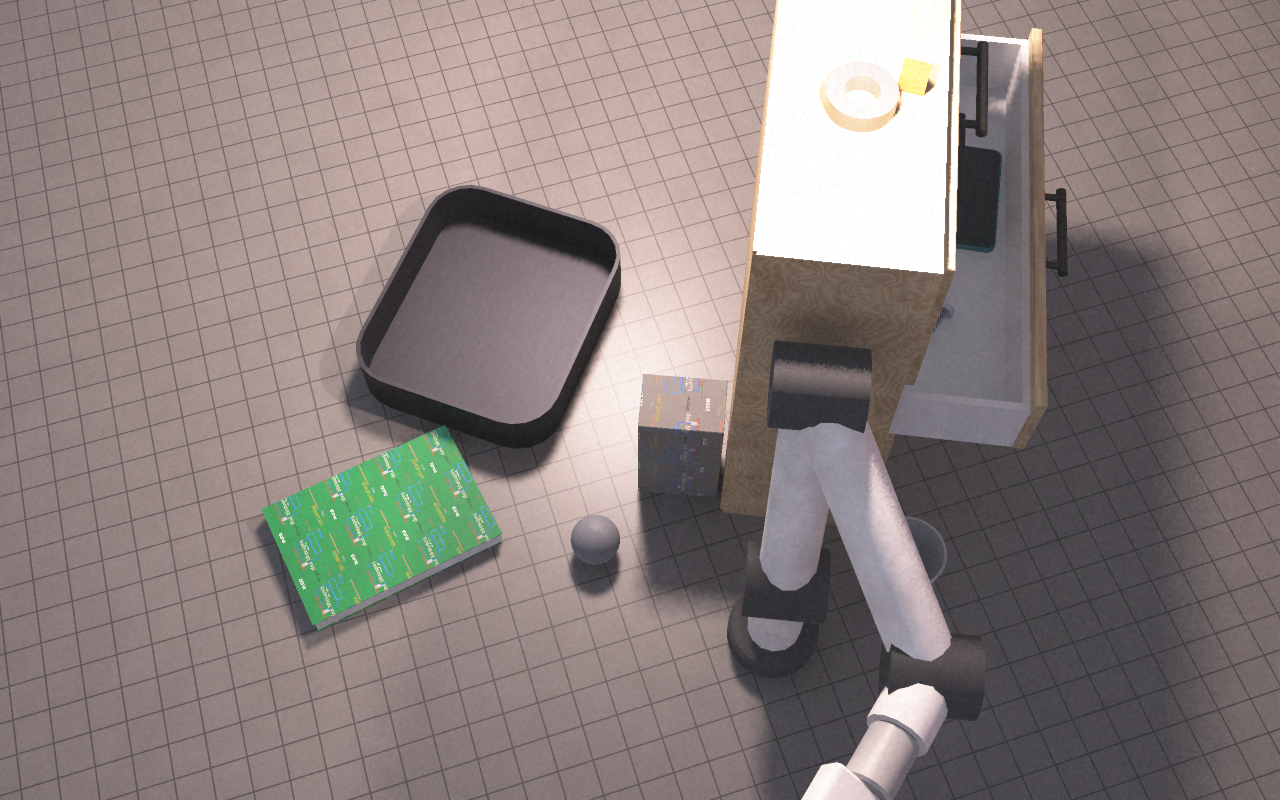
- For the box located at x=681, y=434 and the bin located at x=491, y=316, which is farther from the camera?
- The bin.
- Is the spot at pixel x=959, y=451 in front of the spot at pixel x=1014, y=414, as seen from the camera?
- No.
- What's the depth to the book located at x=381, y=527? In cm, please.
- 162 cm.
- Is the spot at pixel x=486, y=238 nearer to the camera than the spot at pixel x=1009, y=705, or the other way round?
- The spot at pixel x=1009, y=705.
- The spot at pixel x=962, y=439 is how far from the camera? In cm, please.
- 145 cm.
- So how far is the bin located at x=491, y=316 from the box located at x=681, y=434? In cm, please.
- 37 cm.
